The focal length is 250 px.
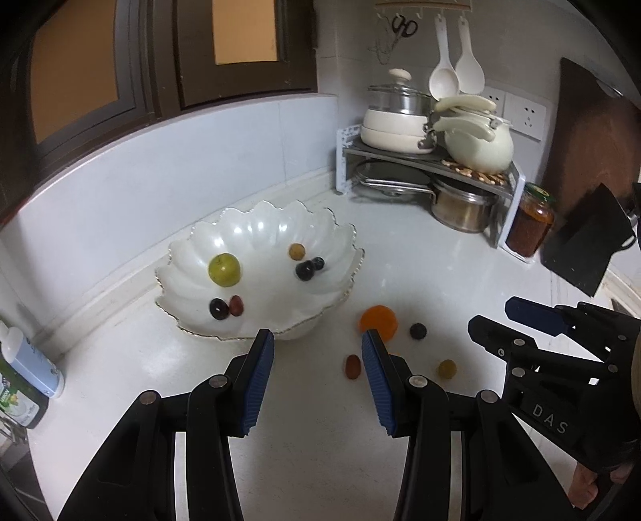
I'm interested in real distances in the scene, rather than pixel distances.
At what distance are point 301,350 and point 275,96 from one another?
0.523m

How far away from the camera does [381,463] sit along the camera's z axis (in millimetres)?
178

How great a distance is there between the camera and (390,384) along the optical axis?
74 mm

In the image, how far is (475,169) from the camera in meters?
0.393

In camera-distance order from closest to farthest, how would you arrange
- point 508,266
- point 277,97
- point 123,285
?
point 123,285 < point 508,266 < point 277,97

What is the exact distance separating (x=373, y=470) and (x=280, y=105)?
22.94 inches

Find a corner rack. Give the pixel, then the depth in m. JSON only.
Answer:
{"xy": [425, 160], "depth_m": 0.429}

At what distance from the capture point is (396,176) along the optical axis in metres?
0.604

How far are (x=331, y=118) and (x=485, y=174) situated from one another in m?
0.379

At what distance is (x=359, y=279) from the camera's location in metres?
0.370

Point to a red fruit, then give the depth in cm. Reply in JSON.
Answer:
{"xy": [236, 306], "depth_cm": 30.7}

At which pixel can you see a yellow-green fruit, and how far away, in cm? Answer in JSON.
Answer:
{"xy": [447, 369], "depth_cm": 23.3}

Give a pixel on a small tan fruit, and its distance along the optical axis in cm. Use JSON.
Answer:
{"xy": [297, 251], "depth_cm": 38.2}

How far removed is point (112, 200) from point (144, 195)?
0.188 ft

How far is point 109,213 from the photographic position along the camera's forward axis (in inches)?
10.61

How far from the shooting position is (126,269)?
0.326 metres

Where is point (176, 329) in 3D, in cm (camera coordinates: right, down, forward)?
(-20.2, 8.2, 30.4)

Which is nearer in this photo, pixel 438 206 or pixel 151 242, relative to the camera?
pixel 151 242

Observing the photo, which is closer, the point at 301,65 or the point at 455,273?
the point at 455,273

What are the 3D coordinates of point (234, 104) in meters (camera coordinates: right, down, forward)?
(-0.157, -0.316, 0.367)

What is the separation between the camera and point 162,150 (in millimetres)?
295

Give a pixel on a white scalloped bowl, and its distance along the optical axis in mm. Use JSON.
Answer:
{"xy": [208, 249], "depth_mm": 383}

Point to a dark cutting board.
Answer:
(593, 160)
